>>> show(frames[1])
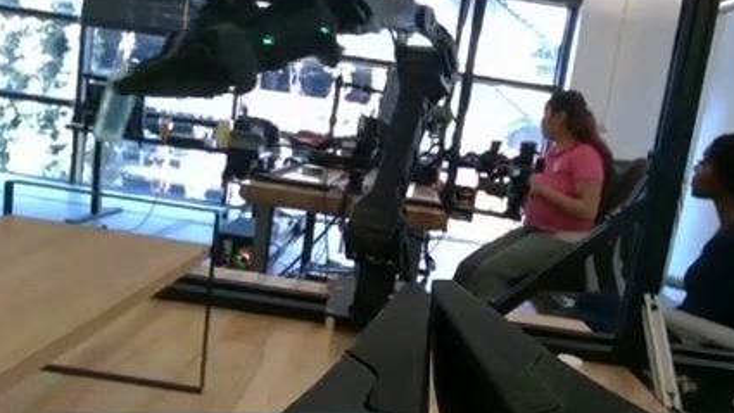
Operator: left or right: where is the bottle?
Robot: left
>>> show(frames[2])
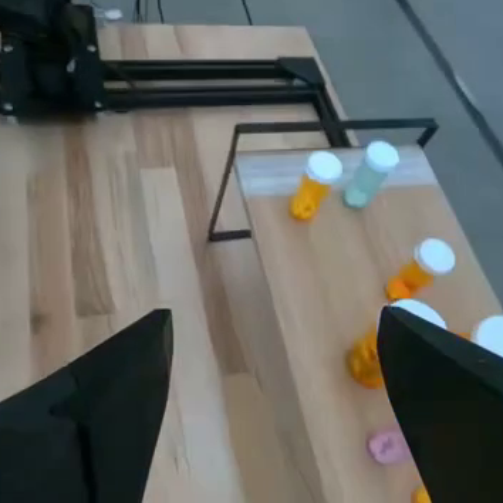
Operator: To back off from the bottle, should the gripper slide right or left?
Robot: left
